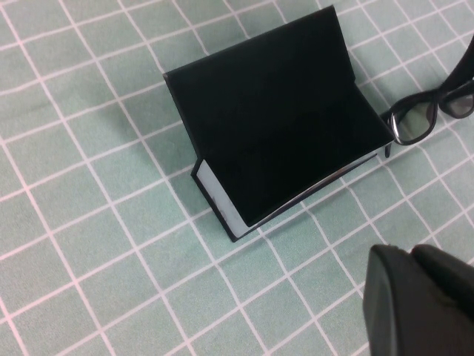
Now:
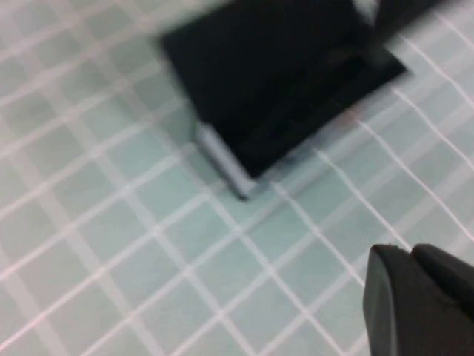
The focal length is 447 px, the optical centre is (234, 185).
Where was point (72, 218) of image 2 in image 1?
[56, 223]
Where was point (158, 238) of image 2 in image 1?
[138, 256]
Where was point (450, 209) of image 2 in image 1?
hidden
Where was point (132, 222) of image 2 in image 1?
[115, 236]
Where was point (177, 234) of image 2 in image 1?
[157, 256]
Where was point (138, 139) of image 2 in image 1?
[134, 157]
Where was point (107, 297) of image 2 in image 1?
[80, 307]
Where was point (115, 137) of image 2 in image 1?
[112, 151]
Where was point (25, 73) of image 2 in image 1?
[31, 71]
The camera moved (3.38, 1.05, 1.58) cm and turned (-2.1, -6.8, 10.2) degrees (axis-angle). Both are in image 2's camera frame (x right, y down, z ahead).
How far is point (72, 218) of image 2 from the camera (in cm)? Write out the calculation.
In image 1: (56, 223)
Lens distortion: small
Corrected for the turn = (56, 223) rotated by (2.1, 6.8, -10.2) degrees = (123, 231)
Disparity in x = 123 − 72 = 51 px
Pixels from centre = 123 − 234 = -111 px
Depth = (focal length × move right − pixels from centre × move ahead) ÷ disparity = (447 × 3.38 − (-111) × 1.58) ÷ 51 = (1510.86 − (-175.38)) ÷ 51 = 1686.24 ÷ 51 = 33.1 cm
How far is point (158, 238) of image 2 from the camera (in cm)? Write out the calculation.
In image 1: (138, 256)
Lens distortion: small
Corrected for the turn = (138, 256) rotated by (2.1, 6.8, -10.2) degrees = (205, 249)
Disparity in x = 205 − 158 = 47 px
Pixels from centre = 205 − 234 = -29 px
Depth = (focal length × move right − pixels from centre × move ahead) ÷ disparity = (447 × 3.38 − (-29) × 1.58) ÷ 47 = (1510.86 − (-45.82)) ÷ 47 = 1556.68 ÷ 47 = 33.1 cm
